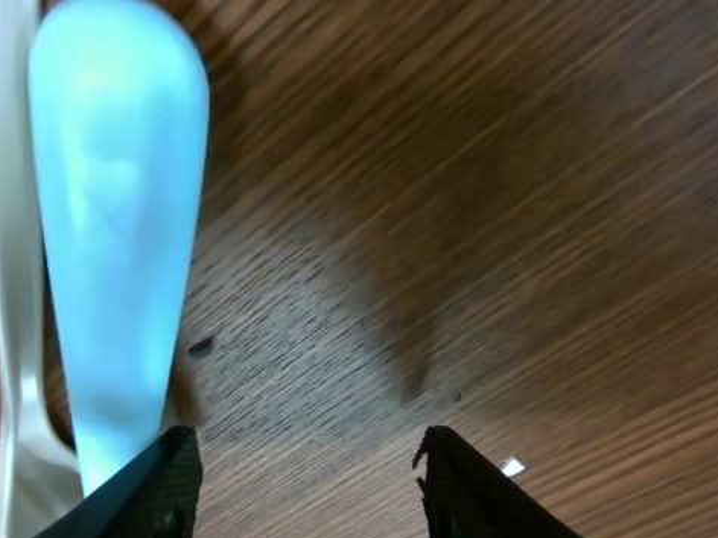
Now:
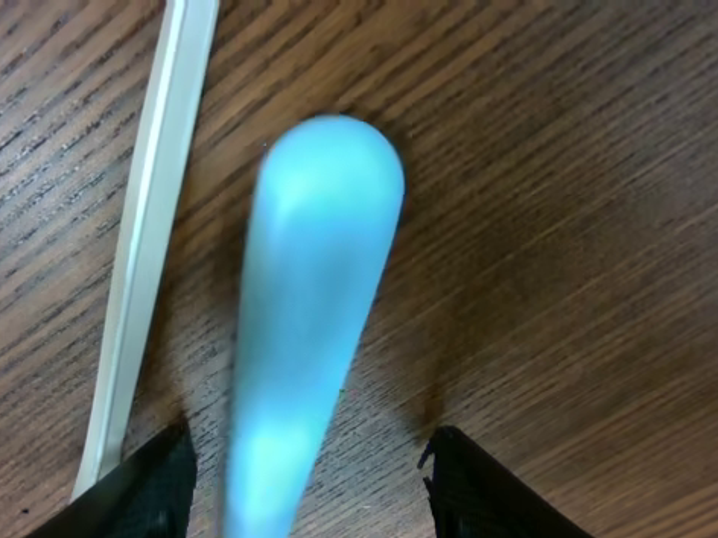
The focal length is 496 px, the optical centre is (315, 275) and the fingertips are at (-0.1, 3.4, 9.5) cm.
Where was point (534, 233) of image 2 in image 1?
[467, 137]
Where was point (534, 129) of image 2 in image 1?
[452, 12]
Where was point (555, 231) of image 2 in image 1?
[492, 134]
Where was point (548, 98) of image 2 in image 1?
out of view
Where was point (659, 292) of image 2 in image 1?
[617, 197]
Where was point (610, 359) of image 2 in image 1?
[566, 274]
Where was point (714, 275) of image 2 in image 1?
[680, 175]
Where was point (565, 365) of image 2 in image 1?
[515, 283]
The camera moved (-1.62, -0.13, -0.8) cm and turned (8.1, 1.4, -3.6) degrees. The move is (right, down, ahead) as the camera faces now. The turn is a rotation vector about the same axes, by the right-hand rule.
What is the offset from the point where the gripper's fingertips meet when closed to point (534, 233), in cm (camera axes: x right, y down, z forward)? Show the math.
Match in image 1: (467, 137)
Lens distortion: small
Corrected for the turn = (467, 137) rotated by (-8.1, -1.4, 3.6) degrees = (456, 220)
Parallax in x = 456 − 534 = -78 px
Pixels from centre = 456 − 315 = 141 px
Depth = (focal length × move right − pixels from centre × move ahead) ÷ parallax = (496 × (-1.62) − 141 × (-0.8)) ÷ (-78) = (-803.52 − (-112.8)) ÷ (-78) = -690.72 ÷ (-78) = 8.9 cm
Right of the camera = (x − centre x) × depth ÷ focal length = (534 − 315) × 8.9 ÷ 496 = 3.9 cm
Down from the camera = (y − centre y) × depth ÷ focal length = (233 − 275) × 8.9 ÷ 496 = -0.8 cm
From the fingertips = (right, down, depth) − fingertips = (3.9, -0.8, 8.9) − (-0.1, 3.4, 9.5) = (4.0, -4.2, -0.6) cm
Is that point where the fingertips would close? no
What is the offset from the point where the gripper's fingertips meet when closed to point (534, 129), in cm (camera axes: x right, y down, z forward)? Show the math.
Match in image 1: (452, 12)
Lens distortion: small
Corrected for the turn = (452, 12) rotated by (-8.1, -1.4, 3.6) degrees = (444, 105)
Parallax in x = 444 − 534 = -90 px
Pixels from centre = 444 − 315 = 129 px
Depth = (focal length × move right − pixels from centre × move ahead) ÷ parallax = (496 × (-1.62) − 129 × (-0.8)) ÷ (-90) = (-803.52 − (-103.2)) ÷ (-90) = -700.32 ÷ (-90) = 7.8 cm
Right of the camera = (x − centre x) × depth ÷ focal length = (534 − 315) × 7.8 ÷ 496 = 3.4 cm
Down from the camera = (y − centre y) × depth ÷ focal length = (129 − 275) × 7.8 ÷ 496 = -2.3 cm
From the fingertips = (right, down, depth) − fingertips = (3.4, -2.3, 7.8) − (-0.1, 3.4, 9.5) = (3.5, -5.7, -1.7) cm
Is that point where the fingertips would close? no
